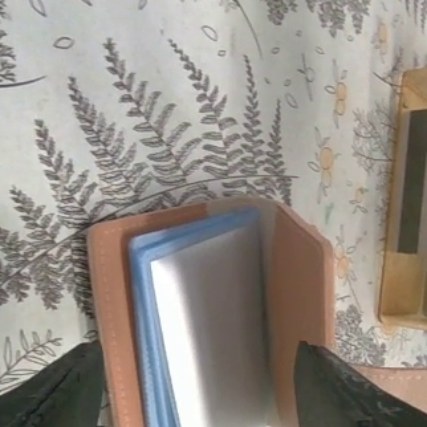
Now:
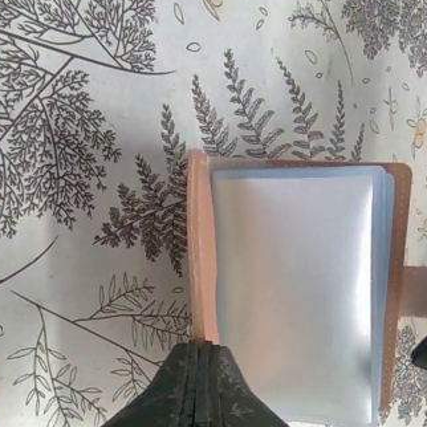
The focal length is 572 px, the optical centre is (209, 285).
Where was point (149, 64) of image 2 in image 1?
[8, 73]
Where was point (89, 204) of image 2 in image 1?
out of view
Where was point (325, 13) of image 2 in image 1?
out of view
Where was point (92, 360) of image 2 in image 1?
out of view
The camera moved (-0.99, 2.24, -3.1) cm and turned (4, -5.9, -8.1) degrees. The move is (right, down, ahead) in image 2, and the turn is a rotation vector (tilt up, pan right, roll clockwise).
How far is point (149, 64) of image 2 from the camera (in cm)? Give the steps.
In image 1: (8, 73)
Lens distortion: small
Without the rotation = (8, 73) rotated by (-4, 5.9, 8.1) degrees = (103, 102)
Shift in x = 103 − 149 = -46 px
Pixels from centre = 103 − 209 = -106 px
Depth = (focal length × move right − pixels from centre × move ahead) ÷ shift = (572 × (-0.99) − (-106) × (-3.1)) ÷ (-46) = (-566.28 − 328.6) ÷ (-46) = -894.88 ÷ (-46) = 19.5 cm
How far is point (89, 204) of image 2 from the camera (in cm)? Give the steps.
In image 1: out of view, so can't triangulate
Estimated depth ≈ 18.5 cm
